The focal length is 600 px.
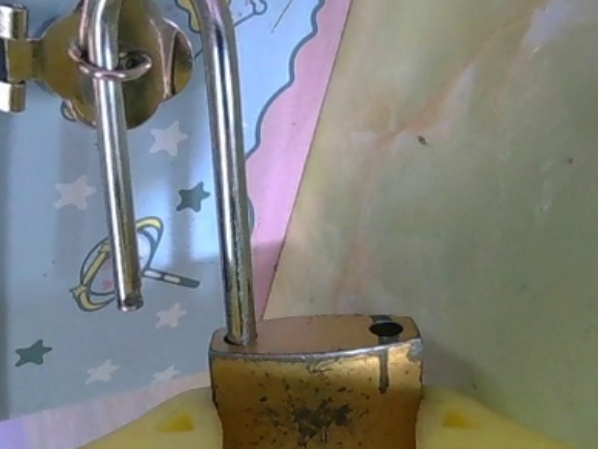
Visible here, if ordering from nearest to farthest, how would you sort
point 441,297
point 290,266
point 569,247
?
point 569,247 < point 441,297 < point 290,266

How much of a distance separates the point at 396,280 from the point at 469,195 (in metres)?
0.023

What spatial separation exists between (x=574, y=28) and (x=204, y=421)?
0.070 m

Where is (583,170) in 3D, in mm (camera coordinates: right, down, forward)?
(36, -7, 74)

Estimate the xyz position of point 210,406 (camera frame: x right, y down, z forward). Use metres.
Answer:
(-0.012, 0.025, 0.086)

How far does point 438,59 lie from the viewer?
3.64 inches

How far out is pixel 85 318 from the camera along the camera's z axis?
112 mm

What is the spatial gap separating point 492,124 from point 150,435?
0.207 ft

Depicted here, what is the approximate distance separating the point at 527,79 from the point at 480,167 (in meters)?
0.015

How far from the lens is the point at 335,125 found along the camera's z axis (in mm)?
116

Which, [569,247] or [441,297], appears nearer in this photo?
[569,247]

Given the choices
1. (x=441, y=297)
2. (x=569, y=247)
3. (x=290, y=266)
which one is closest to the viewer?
(x=569, y=247)

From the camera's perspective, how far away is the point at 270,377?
0.081 m

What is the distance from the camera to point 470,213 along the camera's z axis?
0.090m

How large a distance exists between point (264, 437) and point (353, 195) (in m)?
0.050

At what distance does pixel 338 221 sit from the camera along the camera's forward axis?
11.9cm

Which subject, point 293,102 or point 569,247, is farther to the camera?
point 293,102

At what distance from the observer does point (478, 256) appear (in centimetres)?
9.0

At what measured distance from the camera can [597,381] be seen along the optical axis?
0.248ft

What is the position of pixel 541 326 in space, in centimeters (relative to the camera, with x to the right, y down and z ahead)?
(3.3, 1.4, 8.2)

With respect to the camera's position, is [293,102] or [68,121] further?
[293,102]

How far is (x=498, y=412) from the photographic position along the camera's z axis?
0.294 feet

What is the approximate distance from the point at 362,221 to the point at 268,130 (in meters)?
0.024
